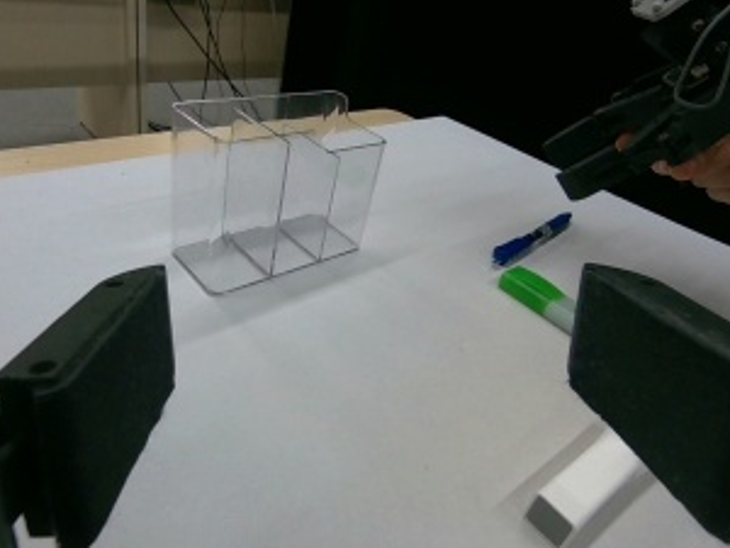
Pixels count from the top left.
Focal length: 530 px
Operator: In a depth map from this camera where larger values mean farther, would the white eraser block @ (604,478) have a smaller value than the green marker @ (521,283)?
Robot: yes
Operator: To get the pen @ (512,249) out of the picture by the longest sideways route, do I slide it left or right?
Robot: left
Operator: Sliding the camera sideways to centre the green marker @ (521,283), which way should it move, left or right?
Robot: right
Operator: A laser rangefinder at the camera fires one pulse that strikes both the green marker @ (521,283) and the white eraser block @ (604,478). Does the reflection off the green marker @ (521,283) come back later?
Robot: yes
